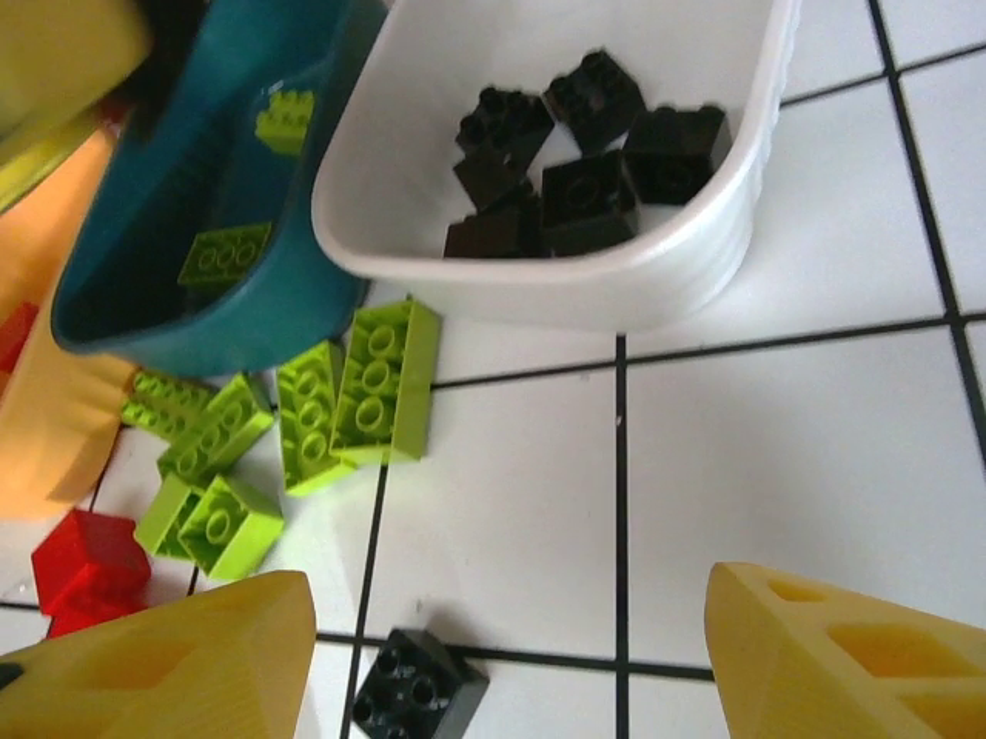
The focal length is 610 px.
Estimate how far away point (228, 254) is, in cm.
33.0
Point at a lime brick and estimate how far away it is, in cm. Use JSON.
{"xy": [385, 393], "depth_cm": 24.3}
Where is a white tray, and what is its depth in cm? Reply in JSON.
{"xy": [389, 196], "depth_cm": 26.2}
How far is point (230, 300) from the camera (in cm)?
23.3
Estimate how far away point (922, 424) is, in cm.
16.9
